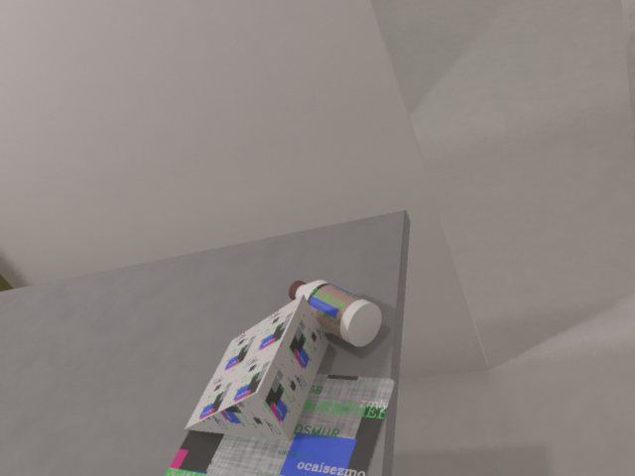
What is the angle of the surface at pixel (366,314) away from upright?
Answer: 0°
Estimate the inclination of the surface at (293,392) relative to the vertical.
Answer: 0°
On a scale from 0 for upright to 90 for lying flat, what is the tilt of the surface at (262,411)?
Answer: 0°
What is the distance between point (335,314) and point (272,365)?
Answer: 12.0 cm
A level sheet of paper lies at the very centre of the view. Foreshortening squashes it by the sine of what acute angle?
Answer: 34°
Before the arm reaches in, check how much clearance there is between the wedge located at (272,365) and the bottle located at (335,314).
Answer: 0.4 cm
